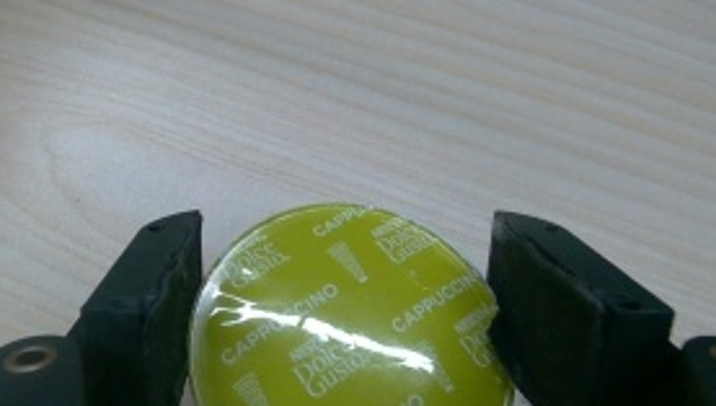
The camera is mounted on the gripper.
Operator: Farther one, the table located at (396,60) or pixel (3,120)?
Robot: The table located at (396,60)
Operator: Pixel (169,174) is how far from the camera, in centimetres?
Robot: About 13.9 cm
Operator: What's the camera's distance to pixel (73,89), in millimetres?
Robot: About 146 mm
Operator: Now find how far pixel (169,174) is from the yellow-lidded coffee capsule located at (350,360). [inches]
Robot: About 3.3 in
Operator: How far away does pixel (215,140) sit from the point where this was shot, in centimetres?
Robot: About 14.7 cm
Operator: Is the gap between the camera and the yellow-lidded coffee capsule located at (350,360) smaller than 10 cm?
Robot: Yes
